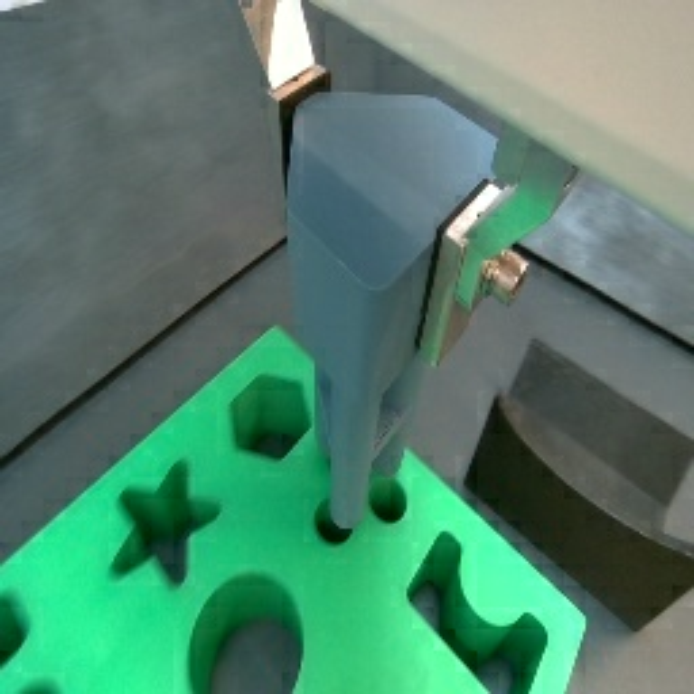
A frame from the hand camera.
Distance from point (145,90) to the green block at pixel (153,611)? 31 centimetres
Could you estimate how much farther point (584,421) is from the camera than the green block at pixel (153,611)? 11 centimetres
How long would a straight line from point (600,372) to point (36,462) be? 44 centimetres
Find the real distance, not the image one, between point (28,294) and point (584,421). 41 centimetres
